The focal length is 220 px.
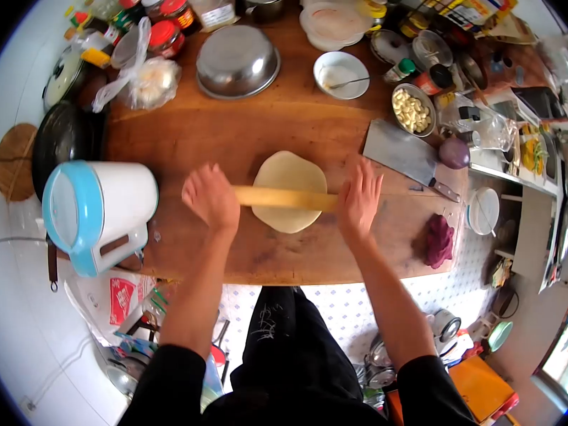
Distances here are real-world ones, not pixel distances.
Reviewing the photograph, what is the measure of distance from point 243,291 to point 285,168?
1017mm

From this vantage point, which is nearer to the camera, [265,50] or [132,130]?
[265,50]

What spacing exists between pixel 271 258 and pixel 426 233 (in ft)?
1.422

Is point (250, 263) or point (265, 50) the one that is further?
point (250, 263)

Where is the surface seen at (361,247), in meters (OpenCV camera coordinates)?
(0.137, 0.061, 0.368)

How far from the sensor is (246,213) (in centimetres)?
48.7

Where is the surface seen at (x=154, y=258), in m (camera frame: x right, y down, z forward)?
(-0.349, 0.118, 0.505)

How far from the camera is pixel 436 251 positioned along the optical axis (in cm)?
48.0

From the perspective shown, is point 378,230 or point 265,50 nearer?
point 265,50

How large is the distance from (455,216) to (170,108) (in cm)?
85.4

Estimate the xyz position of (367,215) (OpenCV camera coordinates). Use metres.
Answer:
(0.160, 0.005, 0.401)

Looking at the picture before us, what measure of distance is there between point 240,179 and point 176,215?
7.38 inches

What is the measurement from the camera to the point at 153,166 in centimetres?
46.9

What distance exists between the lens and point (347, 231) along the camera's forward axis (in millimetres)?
393

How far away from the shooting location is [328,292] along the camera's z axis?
4.191 feet

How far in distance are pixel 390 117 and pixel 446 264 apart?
1.590 ft

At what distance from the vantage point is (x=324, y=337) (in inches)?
22.88

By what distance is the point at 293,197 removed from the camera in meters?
0.429

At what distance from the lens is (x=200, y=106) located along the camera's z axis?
1.480ft

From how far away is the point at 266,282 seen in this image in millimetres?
521

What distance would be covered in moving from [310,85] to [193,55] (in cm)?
30.2
